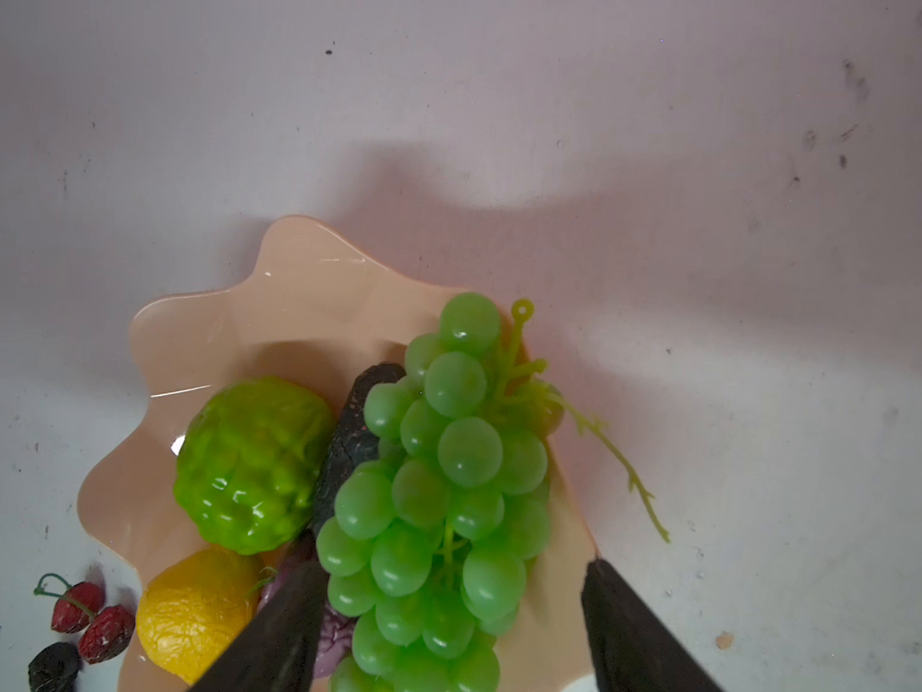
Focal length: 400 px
Q1. Sliding a ruler held flat across the picture from its bottom edge upward, which of the yellow fruit @ [196, 603] or the bumpy lime-green ball does the ruler reach first?
A1. The yellow fruit

Q2. If the robot turned its wrist camera as little as possible so that the bumpy lime-green ball ended up dead centre, would it turn right or left?
A2. Left

Q3. If a gradient fades the image to black at its top edge, which of the yellow fruit @ [196, 603] or the bumpy lime-green ball would be dimmed more?
A3. The bumpy lime-green ball

